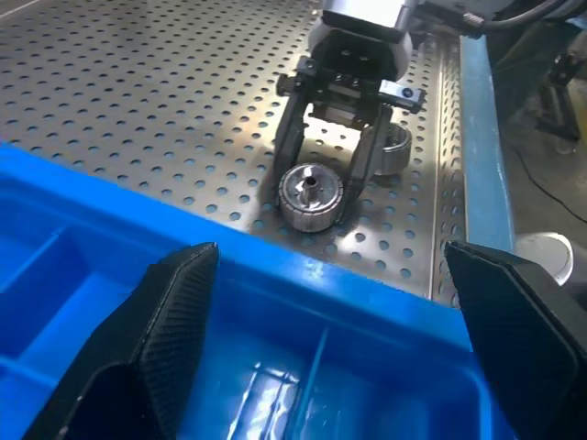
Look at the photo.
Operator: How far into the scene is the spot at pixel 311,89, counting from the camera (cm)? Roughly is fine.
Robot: ~22 cm.
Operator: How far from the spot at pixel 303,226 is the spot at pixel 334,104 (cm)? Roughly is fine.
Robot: ~8 cm.
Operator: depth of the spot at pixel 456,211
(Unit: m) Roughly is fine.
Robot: ~0.24 m.
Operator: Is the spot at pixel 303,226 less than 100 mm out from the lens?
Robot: No.
